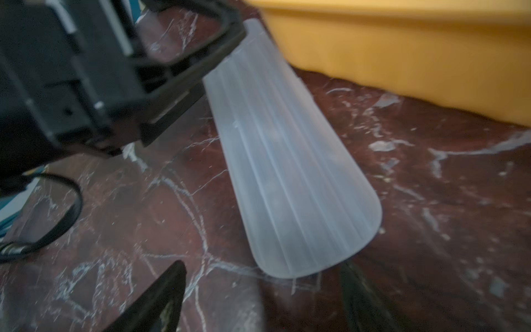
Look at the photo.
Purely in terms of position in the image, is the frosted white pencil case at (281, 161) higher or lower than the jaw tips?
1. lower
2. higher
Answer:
2
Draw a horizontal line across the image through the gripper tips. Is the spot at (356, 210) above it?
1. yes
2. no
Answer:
1
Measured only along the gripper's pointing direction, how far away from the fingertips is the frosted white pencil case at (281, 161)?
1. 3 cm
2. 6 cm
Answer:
2
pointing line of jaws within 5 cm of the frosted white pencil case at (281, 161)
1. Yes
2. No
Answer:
1
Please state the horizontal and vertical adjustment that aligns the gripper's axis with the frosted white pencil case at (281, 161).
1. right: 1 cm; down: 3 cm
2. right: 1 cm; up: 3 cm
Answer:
2
